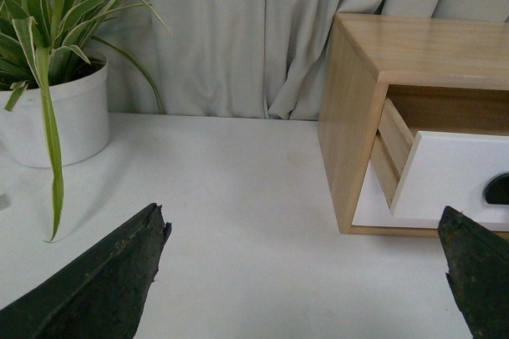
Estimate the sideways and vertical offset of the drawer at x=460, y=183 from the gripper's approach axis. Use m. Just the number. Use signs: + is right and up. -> [0.132, -0.074]
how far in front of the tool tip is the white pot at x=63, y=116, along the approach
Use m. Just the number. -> 0.328
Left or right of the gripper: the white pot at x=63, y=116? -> left
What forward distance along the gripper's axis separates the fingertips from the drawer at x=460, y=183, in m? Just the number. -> 0.121
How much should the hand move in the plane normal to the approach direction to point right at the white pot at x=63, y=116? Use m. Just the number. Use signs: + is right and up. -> [-0.281, -0.110]
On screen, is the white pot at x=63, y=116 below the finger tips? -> no
